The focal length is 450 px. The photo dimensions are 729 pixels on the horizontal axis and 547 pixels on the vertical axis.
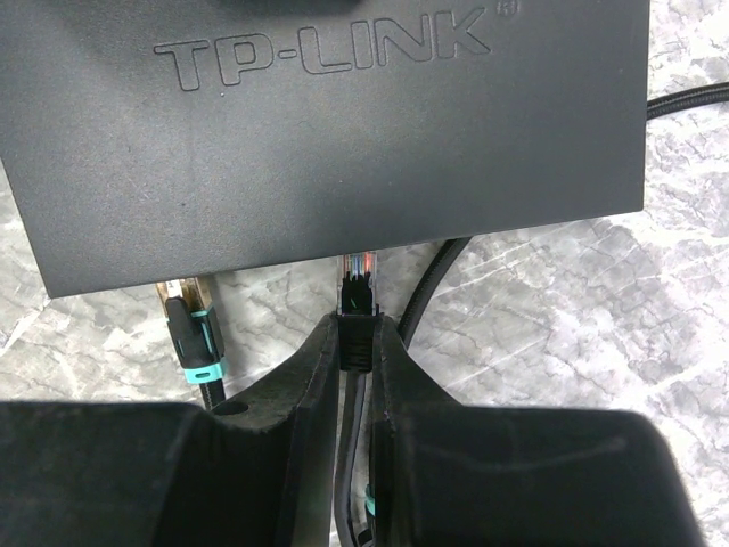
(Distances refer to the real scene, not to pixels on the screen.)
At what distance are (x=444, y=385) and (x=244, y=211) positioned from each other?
0.318 feet

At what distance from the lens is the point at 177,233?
0.366 ft

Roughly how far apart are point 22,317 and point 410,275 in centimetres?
12.3

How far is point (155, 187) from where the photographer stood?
0.355 feet

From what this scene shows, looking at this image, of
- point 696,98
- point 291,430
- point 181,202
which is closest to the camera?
point 291,430

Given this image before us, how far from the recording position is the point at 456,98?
110 mm

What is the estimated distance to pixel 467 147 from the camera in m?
0.113

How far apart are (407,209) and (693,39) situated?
116 mm

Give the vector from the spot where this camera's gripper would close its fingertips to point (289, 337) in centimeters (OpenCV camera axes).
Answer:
(-2.3, 0.4, 0.2)

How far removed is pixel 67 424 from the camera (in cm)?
3.4

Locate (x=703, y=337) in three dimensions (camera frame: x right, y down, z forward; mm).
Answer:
(131, 26, 176)

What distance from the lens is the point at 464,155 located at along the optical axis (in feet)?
0.372

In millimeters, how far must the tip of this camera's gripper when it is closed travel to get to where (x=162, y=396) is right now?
70

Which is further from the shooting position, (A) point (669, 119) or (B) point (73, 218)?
(A) point (669, 119)

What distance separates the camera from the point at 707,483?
19.6 cm

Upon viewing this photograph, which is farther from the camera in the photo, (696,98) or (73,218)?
(696,98)

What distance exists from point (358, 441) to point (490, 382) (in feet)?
0.176

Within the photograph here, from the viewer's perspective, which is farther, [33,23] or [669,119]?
[669,119]

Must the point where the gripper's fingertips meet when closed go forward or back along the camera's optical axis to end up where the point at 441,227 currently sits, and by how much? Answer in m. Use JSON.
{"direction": "back", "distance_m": 0.031}

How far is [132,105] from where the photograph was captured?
0.103 m

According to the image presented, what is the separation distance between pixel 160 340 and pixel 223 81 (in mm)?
86

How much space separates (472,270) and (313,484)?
95 mm

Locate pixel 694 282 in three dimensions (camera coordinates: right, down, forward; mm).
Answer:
(122, 4, 168)

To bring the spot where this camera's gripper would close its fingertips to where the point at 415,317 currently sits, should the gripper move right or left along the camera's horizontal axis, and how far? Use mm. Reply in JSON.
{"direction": "right", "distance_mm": 20}

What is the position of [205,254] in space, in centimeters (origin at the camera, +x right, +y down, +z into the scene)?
(-4.3, -0.4, 11.4)

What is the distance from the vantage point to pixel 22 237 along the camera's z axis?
0.432ft

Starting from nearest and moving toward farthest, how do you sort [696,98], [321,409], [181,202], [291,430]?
[291,430] < [321,409] < [181,202] < [696,98]
